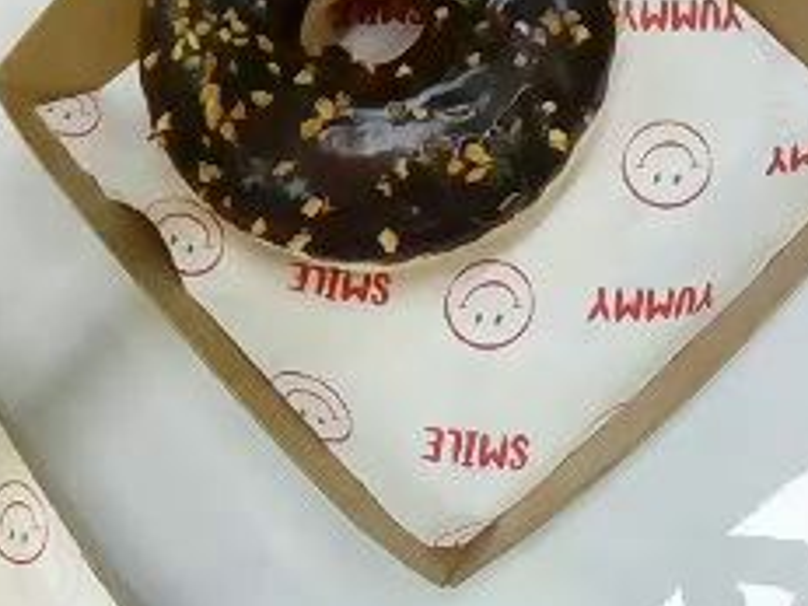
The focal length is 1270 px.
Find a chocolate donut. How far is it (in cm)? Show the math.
Position in the image: (341, 159)
Edges: (141, 36), (613, 36)
Size in pixels = 613 - 141 = 472 px
Real size ~ 9.0 cm
Depth = focal length * real size / size in pixels = 1270 * 9.0 / 472 = 24.2 cm
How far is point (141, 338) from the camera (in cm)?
26.2
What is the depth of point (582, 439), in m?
0.239
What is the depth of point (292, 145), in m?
0.223
